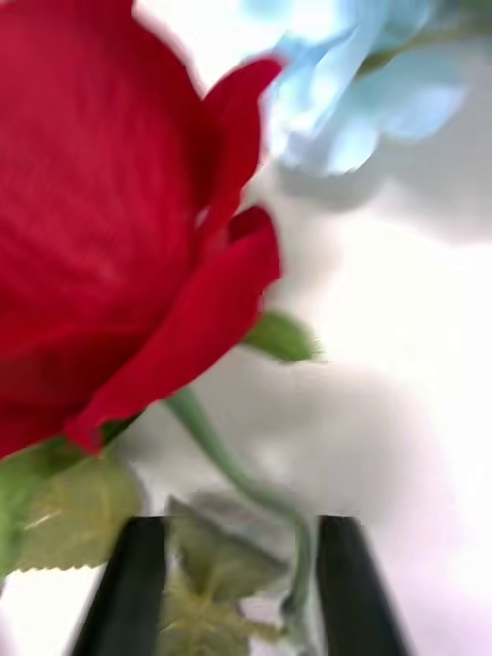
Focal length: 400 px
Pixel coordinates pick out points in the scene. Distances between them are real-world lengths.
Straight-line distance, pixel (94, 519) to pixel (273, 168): 110 mm.
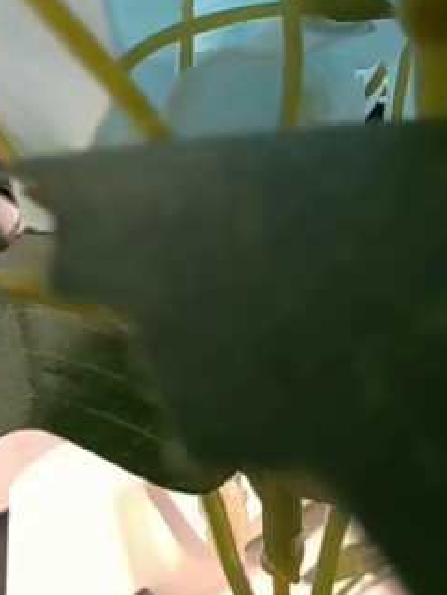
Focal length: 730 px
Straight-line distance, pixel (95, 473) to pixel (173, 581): 286 mm.
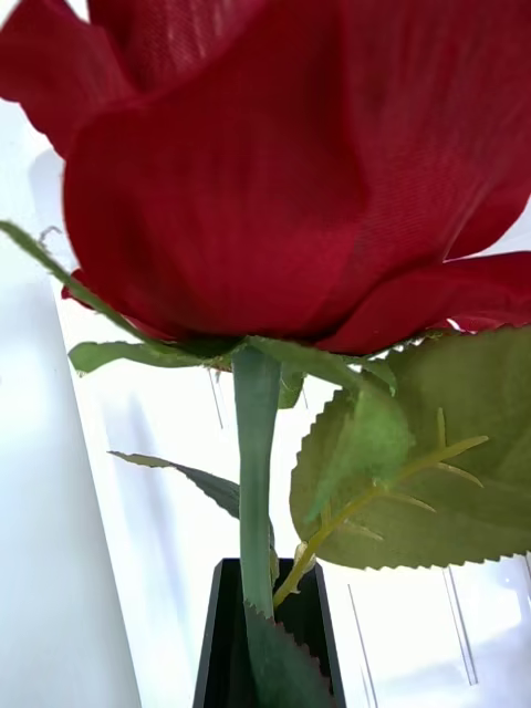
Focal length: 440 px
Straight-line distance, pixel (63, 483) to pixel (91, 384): 76 mm.
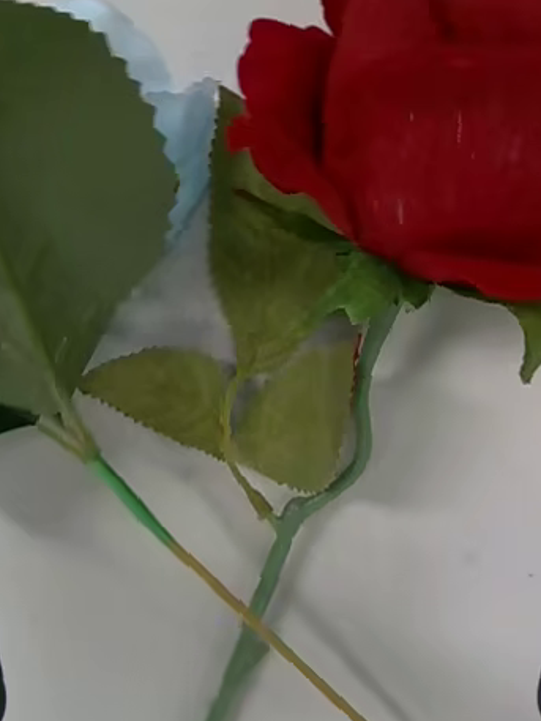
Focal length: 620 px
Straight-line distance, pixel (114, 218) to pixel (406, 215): 72 mm.
